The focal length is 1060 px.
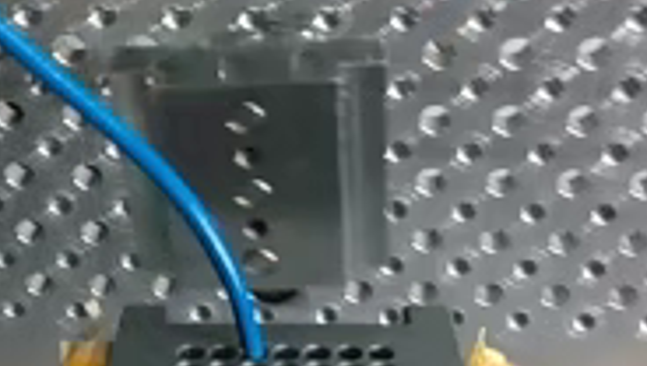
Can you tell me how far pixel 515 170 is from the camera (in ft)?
0.998

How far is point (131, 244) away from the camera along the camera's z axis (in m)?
0.320

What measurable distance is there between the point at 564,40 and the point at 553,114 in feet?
0.071

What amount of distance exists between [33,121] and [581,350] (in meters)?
0.183

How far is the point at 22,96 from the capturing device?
0.964ft

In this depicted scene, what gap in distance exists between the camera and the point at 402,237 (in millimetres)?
317

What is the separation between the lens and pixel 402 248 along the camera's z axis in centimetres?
31.9

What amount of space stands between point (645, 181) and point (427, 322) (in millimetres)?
187

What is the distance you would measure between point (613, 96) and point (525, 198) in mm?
38

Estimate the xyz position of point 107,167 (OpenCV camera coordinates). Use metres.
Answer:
(-0.063, -0.005, 0.306)

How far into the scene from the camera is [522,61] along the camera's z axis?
28.7 centimetres

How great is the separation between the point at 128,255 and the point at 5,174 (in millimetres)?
44

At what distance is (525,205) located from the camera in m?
0.310

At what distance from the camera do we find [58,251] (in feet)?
1.055

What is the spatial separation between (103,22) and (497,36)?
105 millimetres

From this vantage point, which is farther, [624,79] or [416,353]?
[624,79]

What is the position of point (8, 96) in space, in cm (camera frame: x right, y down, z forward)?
(-8.8, -2.4, 29.4)

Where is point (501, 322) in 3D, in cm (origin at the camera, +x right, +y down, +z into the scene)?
(5.5, 4.4, 33.3)

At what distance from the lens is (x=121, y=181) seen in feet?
1.010
